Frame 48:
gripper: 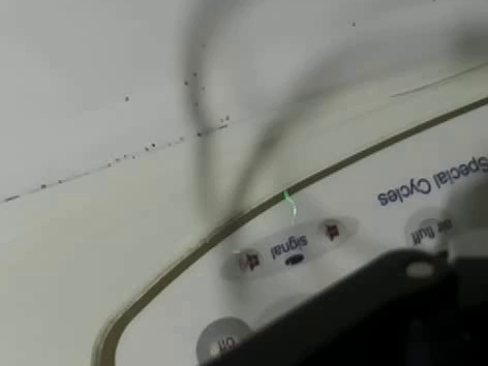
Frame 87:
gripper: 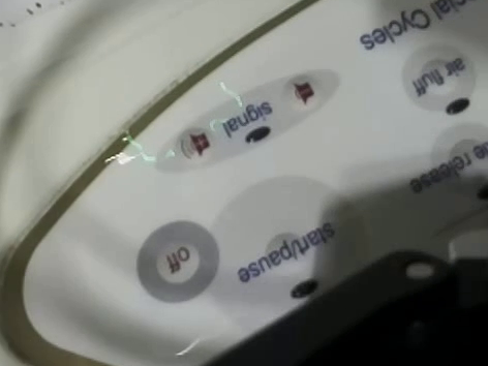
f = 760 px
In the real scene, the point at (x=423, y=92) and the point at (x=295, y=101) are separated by 3 cm, point to point.
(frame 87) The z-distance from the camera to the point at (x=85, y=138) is 20 cm.
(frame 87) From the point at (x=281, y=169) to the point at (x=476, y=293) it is 8 cm.
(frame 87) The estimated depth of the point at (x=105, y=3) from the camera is 21 cm.
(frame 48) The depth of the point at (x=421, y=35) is 28 cm.
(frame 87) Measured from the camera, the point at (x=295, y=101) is 19 cm away.
